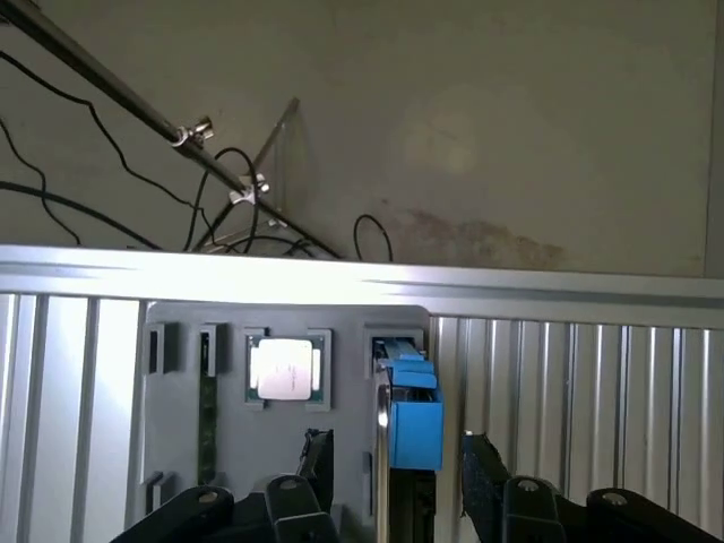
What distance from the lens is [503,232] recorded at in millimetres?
1173

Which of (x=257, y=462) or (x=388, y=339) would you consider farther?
(x=257, y=462)

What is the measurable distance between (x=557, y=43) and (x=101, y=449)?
137.7cm

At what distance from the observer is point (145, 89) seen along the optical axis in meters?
1.209

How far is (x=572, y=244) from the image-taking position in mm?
1169

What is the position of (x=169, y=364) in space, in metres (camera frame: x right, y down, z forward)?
(-0.134, 0.061, 0.309)

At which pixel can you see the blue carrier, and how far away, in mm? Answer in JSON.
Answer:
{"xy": [415, 422], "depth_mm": 171}

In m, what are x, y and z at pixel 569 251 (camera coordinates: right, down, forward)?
(0.549, -0.066, 1.168)

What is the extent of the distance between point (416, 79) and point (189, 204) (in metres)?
0.698

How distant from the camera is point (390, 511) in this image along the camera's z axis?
176 millimetres

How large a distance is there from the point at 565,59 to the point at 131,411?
133.3cm

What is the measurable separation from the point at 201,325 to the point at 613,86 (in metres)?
1.317

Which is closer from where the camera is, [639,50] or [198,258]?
[198,258]

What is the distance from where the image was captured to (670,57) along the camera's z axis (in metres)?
1.199

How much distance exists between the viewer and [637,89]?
47.04 inches

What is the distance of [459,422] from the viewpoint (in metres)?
0.330

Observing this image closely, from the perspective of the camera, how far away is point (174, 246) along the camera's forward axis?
1.178 metres

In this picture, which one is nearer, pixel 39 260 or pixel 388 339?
pixel 388 339
